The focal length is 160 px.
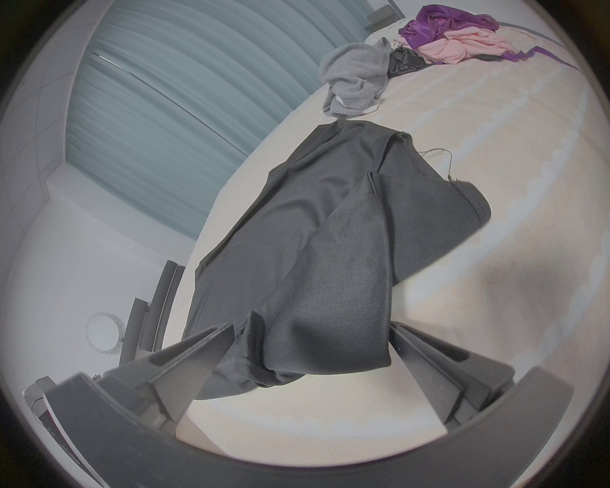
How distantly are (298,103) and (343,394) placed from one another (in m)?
1.63

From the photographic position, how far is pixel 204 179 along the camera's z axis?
155.7 centimetres

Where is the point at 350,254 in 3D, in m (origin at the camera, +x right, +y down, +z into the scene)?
(0.034, 0.008, 0.121)

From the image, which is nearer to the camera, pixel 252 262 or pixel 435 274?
pixel 435 274

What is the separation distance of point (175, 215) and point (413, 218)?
2592 mm

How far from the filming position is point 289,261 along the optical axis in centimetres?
19.0

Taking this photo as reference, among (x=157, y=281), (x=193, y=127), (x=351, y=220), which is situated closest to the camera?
(x=351, y=220)

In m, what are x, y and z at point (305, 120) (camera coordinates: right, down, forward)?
(0.004, -0.432, 0.494)

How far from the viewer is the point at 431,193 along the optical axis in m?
0.11

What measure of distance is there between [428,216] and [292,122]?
76.8 cm

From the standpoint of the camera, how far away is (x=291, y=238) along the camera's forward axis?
21.1 centimetres

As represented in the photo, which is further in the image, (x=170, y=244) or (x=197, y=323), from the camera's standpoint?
(x=170, y=244)

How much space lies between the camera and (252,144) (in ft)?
4.42

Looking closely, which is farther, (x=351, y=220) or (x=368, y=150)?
(x=368, y=150)

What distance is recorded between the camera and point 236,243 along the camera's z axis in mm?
343

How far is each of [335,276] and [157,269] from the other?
9.114 feet

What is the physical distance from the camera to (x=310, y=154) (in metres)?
0.26

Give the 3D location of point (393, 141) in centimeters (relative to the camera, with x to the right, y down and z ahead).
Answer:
(10.3, -11.8, 15.6)

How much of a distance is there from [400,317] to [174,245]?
2.74m

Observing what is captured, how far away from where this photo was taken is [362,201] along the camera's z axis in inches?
5.40

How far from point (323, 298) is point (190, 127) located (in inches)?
71.68

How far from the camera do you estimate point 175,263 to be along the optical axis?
6.357ft

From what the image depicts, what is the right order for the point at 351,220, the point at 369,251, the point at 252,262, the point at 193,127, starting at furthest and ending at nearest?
the point at 193,127, the point at 252,262, the point at 351,220, the point at 369,251
